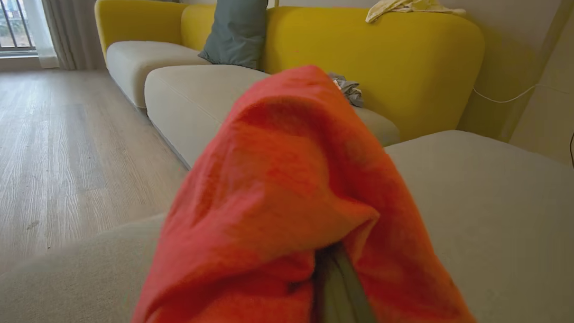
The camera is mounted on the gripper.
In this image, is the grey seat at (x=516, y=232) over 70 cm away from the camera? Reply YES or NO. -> NO
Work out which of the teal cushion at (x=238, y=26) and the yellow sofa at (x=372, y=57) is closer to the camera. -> the yellow sofa
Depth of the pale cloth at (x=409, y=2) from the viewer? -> 87.7 cm
